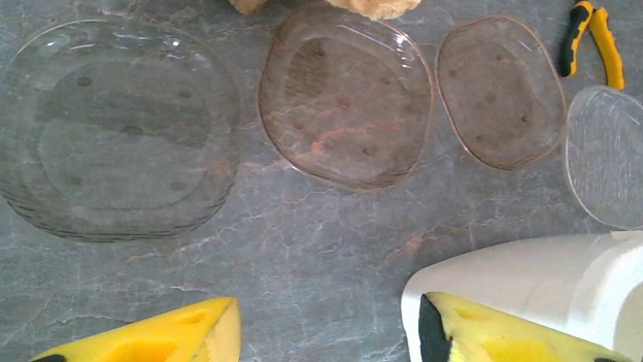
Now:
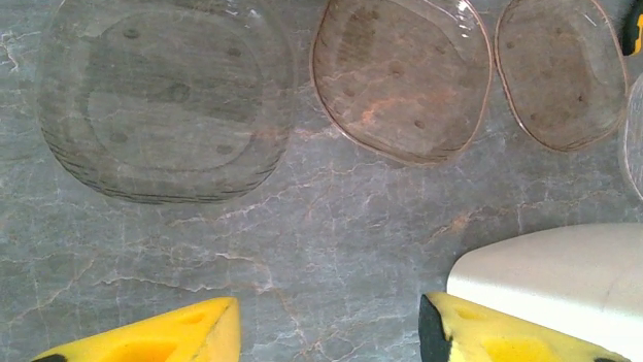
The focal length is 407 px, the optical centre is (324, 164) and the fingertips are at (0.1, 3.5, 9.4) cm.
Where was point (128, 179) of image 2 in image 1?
[83, 220]
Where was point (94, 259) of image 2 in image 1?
[49, 299]
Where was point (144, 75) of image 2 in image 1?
[97, 120]
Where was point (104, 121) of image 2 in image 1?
[58, 165]
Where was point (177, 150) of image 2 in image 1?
[131, 189]
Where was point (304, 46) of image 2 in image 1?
[252, 85]
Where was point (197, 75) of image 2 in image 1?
[149, 117]
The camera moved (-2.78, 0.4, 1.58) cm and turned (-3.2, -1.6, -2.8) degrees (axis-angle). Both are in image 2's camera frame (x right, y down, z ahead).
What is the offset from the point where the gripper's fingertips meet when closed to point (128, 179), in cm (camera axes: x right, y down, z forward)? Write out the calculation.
Match in image 1: (83, 220)
Lens distortion: small
Without the rotation = (83, 220) rotated by (3.2, 1.6, 2.8) degrees = (97, 185)
Parallax in x = 97 - 128 = -31 px
Pixels from centre = 97 - 324 = -227 px
Depth = (focal length * move right - pixels from centre * move ahead) / parallax = (407 * (-2.78) - (-227) * 1.58) / (-31) = (-1131.46 - (-358.66)) / (-31) = -772.8 / (-31) = 24.9 cm
Right of the camera = (x - centre x) * depth / focal length = (128 - 324) * 24.9 / 407 = -12.0 cm
Down from the camera = (y - centre y) * depth / focal length = (179 - 164) * 24.9 / 407 = 0.9 cm
Offset = (right, down, depth) - fingertips = (-12.0, 0.9, 24.9) - (0.1, 3.5, 9.4) = (-12.1, -2.6, 15.5) cm
Between the fingers? no
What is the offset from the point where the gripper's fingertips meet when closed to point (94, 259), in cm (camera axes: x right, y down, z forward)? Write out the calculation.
Match in image 1: (49, 299)
Lens distortion: small
Without the rotation = (49, 299) rotated by (3.2, 1.6, 2.8) degrees = (64, 259)
Parallax in x = 64 - 94 = -30 px
Pixels from centre = 64 - 324 = -260 px
Depth = (focal length * move right - pixels from centre * move ahead) / parallax = (407 * (-2.78) - (-260) * 1.58) / (-30) = (-1131.46 - (-410.8)) / (-30) = -720.66 / (-30) = 24.0 cm
Right of the camera: about -13.8 cm
Down from the camera: about 5.6 cm
Offset = (right, down, depth) - fingertips = (-13.8, 5.6, 24.0) - (0.1, 3.5, 9.4) = (-13.9, 2.1, 14.6) cm
Between the fingers? no
